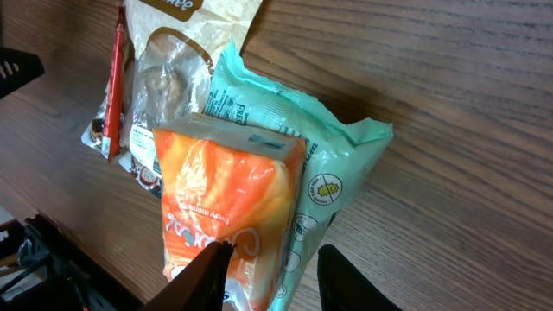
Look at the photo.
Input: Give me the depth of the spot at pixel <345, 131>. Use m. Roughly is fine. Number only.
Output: 0.10
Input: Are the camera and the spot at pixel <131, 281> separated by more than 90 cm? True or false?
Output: False
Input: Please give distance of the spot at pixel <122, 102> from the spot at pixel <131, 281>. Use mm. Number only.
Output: 254
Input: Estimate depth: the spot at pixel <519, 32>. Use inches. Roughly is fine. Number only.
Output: 6
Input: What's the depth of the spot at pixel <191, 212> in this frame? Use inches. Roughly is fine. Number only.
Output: 4
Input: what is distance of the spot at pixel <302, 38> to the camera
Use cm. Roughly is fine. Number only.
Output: 20
